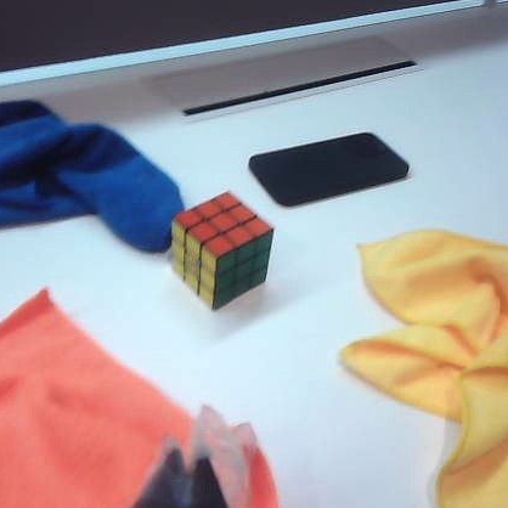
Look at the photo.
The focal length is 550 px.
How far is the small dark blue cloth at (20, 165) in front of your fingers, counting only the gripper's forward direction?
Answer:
Along the tool axis, the small dark blue cloth at (20, 165) sits beyond the tool tip by 392 mm.
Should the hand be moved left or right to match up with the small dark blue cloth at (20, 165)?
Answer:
To reach the small dark blue cloth at (20, 165), the hand has to go left.
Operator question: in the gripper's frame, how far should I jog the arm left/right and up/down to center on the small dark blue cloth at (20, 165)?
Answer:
The in-plane displacement from the gripper axis to the small dark blue cloth at (20, 165) amounts to 186 mm to the left and 88 mm down.
